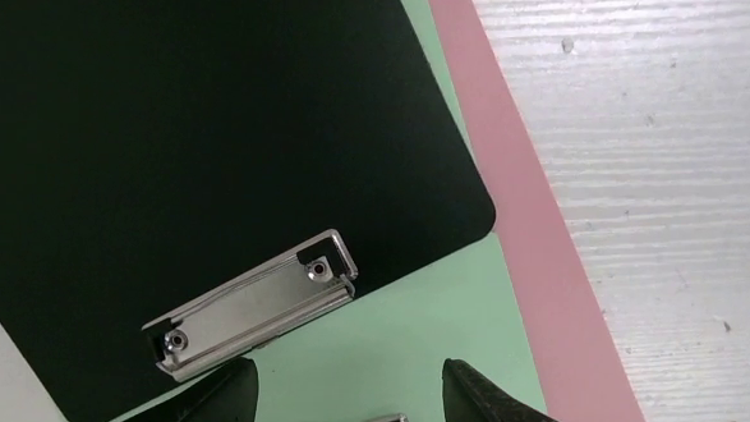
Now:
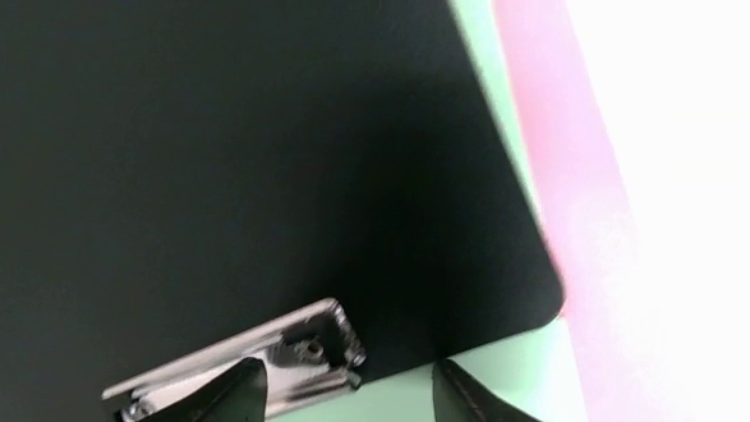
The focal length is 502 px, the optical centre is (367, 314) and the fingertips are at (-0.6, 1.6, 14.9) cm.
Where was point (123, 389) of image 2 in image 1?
[161, 319]
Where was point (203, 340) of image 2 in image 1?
[233, 270]
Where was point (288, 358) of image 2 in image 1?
[299, 277]
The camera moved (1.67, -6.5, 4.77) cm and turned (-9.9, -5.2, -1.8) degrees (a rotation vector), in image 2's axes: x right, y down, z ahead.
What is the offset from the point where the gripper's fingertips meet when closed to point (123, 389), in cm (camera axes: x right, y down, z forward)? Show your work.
Same point in image 1: (161, 319)
Lens distortion: small
Without the rotation = (161, 319) rotated by (9.9, 5.2, 1.8) degrees = (211, 227)
Parallax in y = 227 - 389 = -162 px
Pixels from centre = 227 - 314 = -87 px
Depth = (focal length * move down - pixels from centre * move ahead) / parallax = (502 * (-6.5) - (-87) * 4.77) / (-162) = (-3263 - (-414.99)) / (-162) = -2848.01 / (-162) = 17.6 cm
Right of the camera = (x - centre x) * depth / focal length = (123 - 367) * 17.6 / 502 = -8.6 cm
Down from the camera = (y - centre y) * depth / focal length = (389 - 314) * 17.6 / 502 = 2.6 cm
From the fingertips = (right, down, depth) - fingertips = (-8.6, 2.6, 17.6) - (-0.6, 1.6, 14.9) = (-8.0, 1.0, 2.7) cm
Between the fingers? no
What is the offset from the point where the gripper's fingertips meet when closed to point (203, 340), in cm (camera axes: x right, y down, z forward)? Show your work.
Same point in image 1: (233, 270)
Lens distortion: small
Without the rotation = (233, 270) rotated by (9.9, 5.2, 1.8) degrees = (280, 179)
Parallax in y = 179 - 340 = -161 px
Pixels from centre = 179 - 314 = -135 px
Depth = (focal length * move down - pixels from centre * move ahead) / parallax = (502 * (-6.5) - (-135) * 4.77) / (-161) = (-3263 - (-643.95)) / (-161) = -2619.05 / (-161) = 16.3 cm
Right of the camera = (x - centre x) * depth / focal length = (203 - 367) * 16.3 / 502 = -5.3 cm
Down from the camera = (y - centre y) * depth / focal length = (340 - 314) * 16.3 / 502 = 0.8 cm
From the fingertips = (right, down, depth) - fingertips = (-5.3, 0.8, 16.3) - (-0.6, 1.6, 14.9) = (-4.7, -0.8, 1.4) cm
Between the fingers? maybe
